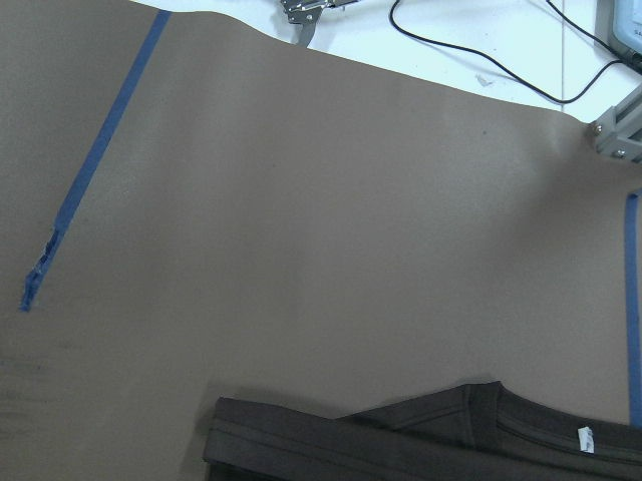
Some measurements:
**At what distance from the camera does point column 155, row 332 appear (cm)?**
about 28.7cm

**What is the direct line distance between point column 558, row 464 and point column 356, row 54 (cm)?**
about 43.5cm

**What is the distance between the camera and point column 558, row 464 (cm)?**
about 28.9cm

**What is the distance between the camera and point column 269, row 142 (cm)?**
about 34.8cm

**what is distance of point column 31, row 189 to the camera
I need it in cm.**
about 31.0cm

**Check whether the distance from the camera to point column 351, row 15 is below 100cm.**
yep

